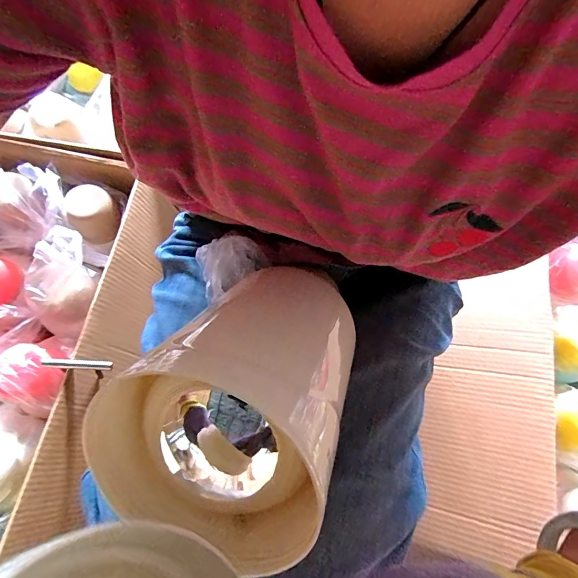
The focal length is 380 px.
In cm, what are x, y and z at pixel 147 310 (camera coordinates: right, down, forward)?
(-23.7, 3.6, 63.0)

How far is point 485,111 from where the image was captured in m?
0.187

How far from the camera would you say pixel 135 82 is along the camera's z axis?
21.4cm

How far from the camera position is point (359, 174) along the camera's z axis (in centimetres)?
22.1

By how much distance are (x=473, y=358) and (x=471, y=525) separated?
0.776 ft

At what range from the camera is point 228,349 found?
0.813 feet

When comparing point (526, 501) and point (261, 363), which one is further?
point (526, 501)

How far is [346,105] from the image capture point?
199mm

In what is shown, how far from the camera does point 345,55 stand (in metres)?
0.173

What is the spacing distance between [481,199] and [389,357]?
7.51 inches

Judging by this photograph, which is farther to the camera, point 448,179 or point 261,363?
point 261,363

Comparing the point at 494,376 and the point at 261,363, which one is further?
the point at 494,376

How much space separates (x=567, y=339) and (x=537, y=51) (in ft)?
1.840

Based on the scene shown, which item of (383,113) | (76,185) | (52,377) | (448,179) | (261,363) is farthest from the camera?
(76,185)

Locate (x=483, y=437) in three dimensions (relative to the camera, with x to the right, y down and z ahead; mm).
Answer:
(289, 221, 561)

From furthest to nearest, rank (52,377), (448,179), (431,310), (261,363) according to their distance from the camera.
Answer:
(52,377)
(431,310)
(261,363)
(448,179)

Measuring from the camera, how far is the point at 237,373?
235 mm

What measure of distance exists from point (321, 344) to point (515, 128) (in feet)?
0.586

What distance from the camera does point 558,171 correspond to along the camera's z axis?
201mm

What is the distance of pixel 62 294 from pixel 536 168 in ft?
1.915

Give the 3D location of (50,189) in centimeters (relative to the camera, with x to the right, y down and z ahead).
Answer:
(-37.9, -15.8, 60.0)

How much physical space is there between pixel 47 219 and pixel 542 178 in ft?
2.180

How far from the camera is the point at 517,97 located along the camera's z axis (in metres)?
0.180
